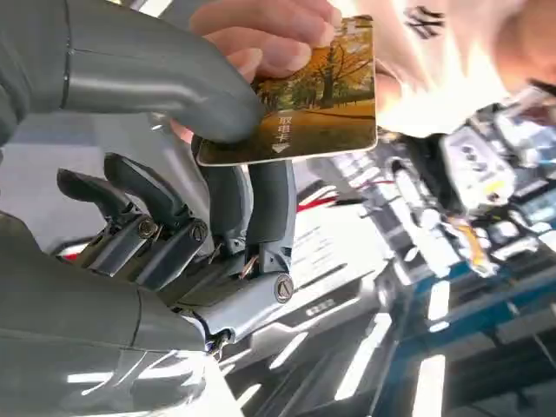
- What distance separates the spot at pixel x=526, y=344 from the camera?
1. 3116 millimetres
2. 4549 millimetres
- 1. 3116 millimetres
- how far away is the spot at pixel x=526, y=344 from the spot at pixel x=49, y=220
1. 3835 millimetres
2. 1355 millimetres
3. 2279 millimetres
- 1. 3835 millimetres
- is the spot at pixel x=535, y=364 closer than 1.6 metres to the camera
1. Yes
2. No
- 2. No
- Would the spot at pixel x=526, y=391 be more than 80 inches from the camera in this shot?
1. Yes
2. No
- 1. Yes
